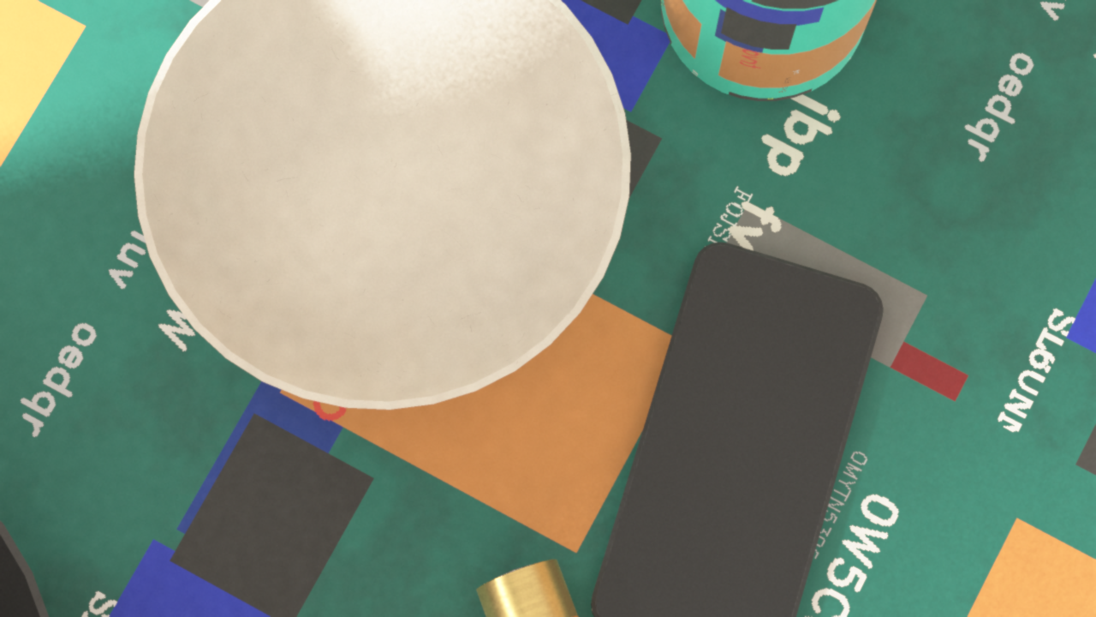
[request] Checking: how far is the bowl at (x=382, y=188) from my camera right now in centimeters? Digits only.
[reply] 97.7
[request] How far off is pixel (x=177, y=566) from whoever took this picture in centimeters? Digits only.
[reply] 95.0
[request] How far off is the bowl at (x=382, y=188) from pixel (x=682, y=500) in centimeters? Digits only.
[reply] 17.4
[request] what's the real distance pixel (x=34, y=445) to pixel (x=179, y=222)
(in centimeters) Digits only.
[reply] 10.9
